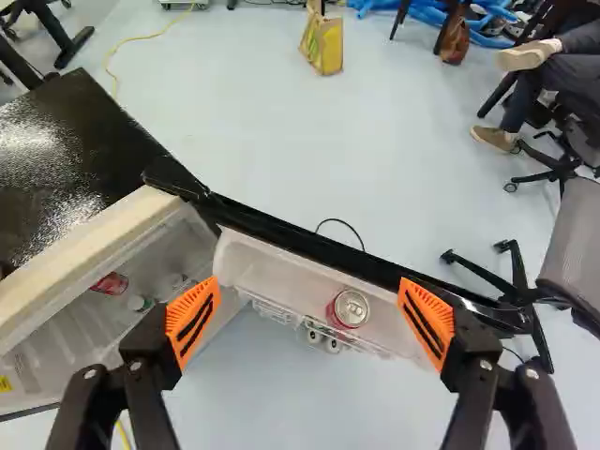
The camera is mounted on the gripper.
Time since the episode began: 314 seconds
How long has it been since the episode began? It has been 314 seconds since the episode began.
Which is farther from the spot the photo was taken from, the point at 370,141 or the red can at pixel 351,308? point at 370,141
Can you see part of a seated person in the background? Yes, a seated person's legs and shoes are visible at the upper right.
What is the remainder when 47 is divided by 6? The remainder is 5
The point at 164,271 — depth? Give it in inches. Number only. 28.1
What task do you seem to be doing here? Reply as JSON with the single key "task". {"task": "picking up or placing a soda can in the door shelf of an open mini fridge"}
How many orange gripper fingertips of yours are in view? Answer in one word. Two
